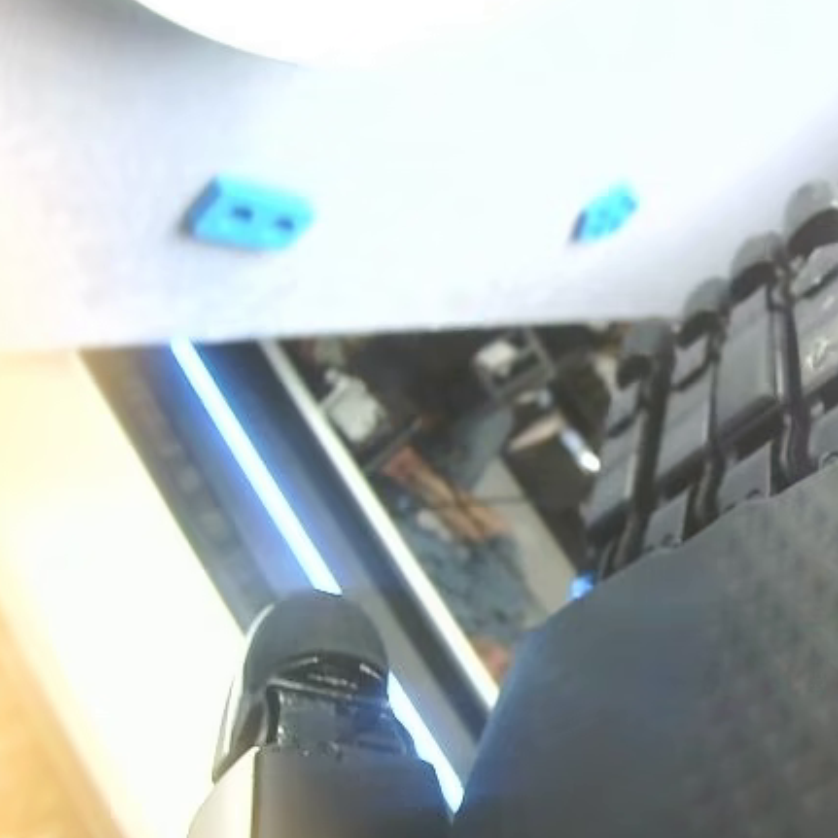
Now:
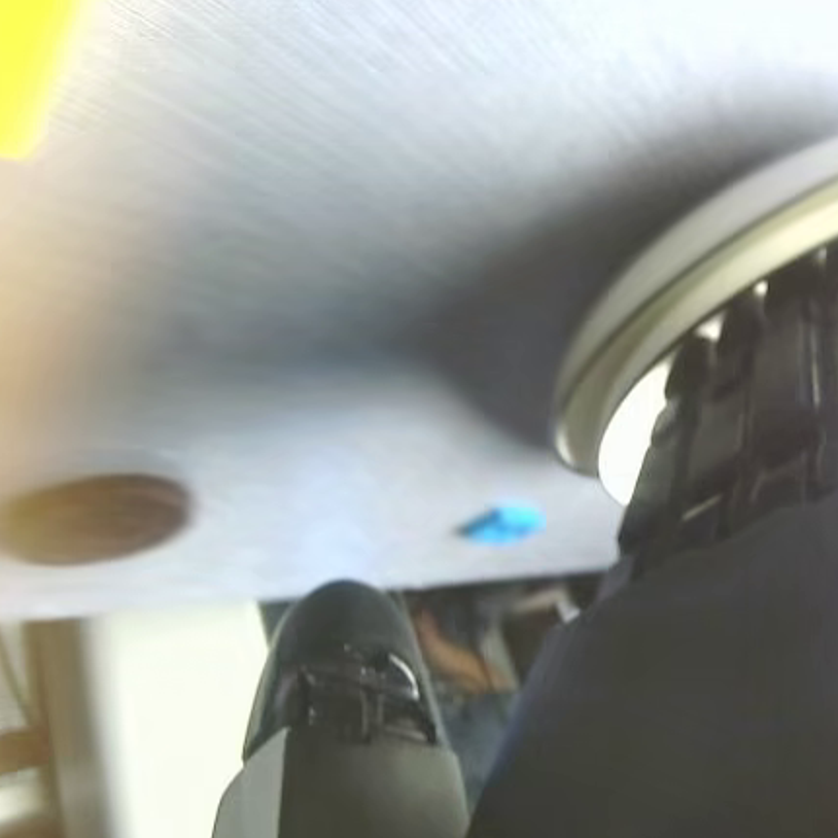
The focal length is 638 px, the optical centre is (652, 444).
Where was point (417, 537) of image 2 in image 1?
[118, 240]
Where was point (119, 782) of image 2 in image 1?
[23, 635]
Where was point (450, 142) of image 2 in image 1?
out of view
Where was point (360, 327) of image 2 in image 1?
out of view
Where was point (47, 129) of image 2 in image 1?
out of view
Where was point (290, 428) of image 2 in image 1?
out of view
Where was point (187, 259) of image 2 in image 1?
out of view
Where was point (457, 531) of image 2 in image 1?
[183, 231]
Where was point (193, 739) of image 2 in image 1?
[84, 579]
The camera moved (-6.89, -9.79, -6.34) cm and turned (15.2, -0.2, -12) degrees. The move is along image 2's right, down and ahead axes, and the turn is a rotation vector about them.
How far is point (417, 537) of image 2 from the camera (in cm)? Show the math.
Same point in image 1: (118, 240)
Lens distortion: small
Without the rotation = (118, 240) rotated by (-15.2, 0.2, 12) degrees = (190, 318)
Disparity in x = 190 − 417 = -227 px
Pixels from centre = 190 − 652 = -462 px
Depth = (focal length × move right − pixels from centre × move ahead) ÷ disparity = (638 × (-6.89) − (-462) × (-6.34)) ÷ (-227) = (-4395.82 − 2929.08) ÷ (-227) = -7324.9 ÷ (-227) = 32.3 cm
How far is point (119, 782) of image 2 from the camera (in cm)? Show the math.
Same point in image 1: (23, 635)
Lens distortion: too large to triangulate
Estimated depth ≈ 44.7 cm
